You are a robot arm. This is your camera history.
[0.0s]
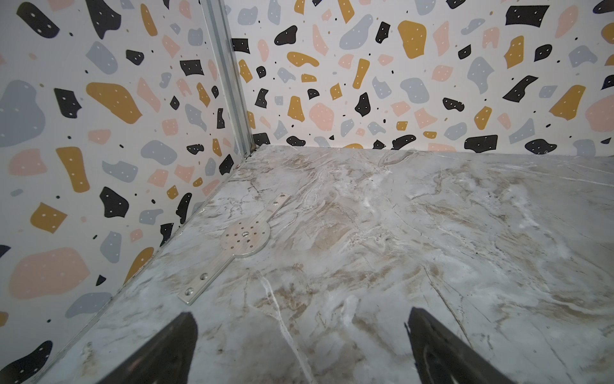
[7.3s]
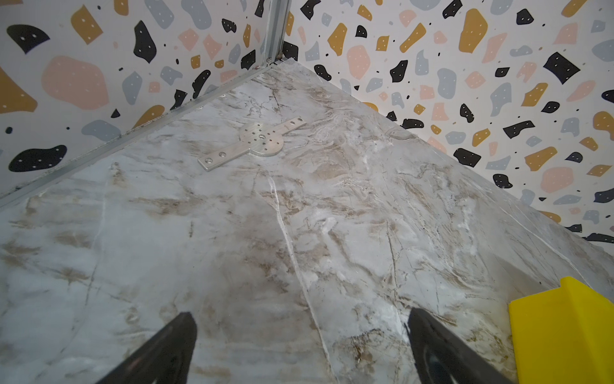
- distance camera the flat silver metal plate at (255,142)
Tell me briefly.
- Close to 311 millimeters.
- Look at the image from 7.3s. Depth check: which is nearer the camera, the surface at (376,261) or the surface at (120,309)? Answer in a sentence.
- The surface at (120,309) is nearer.
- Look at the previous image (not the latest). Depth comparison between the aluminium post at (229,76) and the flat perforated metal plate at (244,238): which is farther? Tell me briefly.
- the aluminium post
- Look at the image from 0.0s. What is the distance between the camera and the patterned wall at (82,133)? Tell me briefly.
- Approximately 251 millimeters.
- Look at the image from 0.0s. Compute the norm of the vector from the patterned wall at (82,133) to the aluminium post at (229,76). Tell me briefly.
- Looks like 292 millimeters.
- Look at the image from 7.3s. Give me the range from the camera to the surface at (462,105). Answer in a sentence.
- It's 457 millimeters away.
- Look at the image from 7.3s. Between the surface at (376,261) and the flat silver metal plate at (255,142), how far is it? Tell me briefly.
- 224 millimeters or so.
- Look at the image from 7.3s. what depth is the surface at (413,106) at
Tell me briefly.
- About 497 millimeters.
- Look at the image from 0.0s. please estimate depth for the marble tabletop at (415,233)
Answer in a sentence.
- I'd estimate 278 millimeters.
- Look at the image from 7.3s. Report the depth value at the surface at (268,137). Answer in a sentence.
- The camera is 326 millimeters from the surface at (268,137).
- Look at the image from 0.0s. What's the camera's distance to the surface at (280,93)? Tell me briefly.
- Roughly 487 millimeters.
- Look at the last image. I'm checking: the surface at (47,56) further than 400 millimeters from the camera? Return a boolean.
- false
